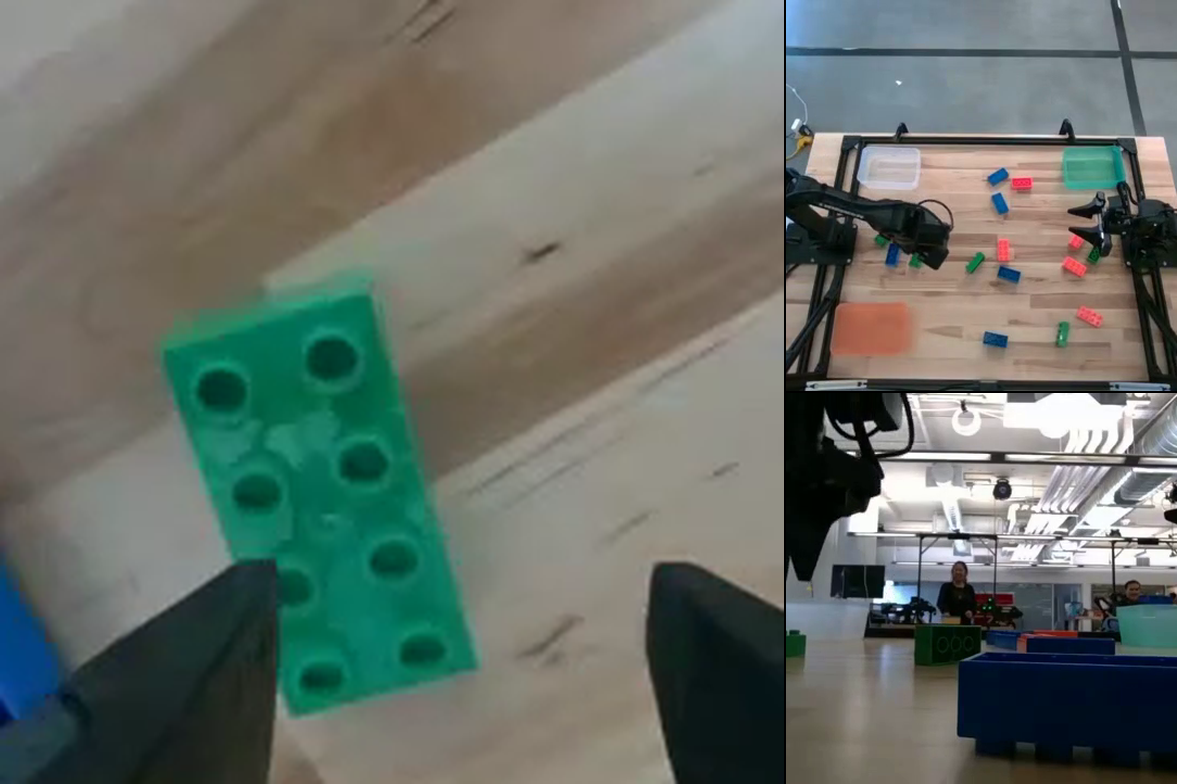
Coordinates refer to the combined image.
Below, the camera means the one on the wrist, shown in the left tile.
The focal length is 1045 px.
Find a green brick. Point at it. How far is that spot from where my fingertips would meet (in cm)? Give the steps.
Where the fingertips would meet: pixel (482, 615), depth: about 11.0 cm
Green brick: pixel (319, 493), depth: about 15.0 cm
Forward = object depth - fingertip depth = 15.0 - 11.0 = 4.0 cm
Right of the fingertips: about -2.0 cm
Down from the fingertips: about -1.0 cm
Distance = sqrt(forward^2 + right^2 + down^2) = sqrt(4.0^2 + (-2.0)^2 + (-1.0)^2) = 4.6 cm
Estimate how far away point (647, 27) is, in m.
0.15
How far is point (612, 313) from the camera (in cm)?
16.4
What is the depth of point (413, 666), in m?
0.16
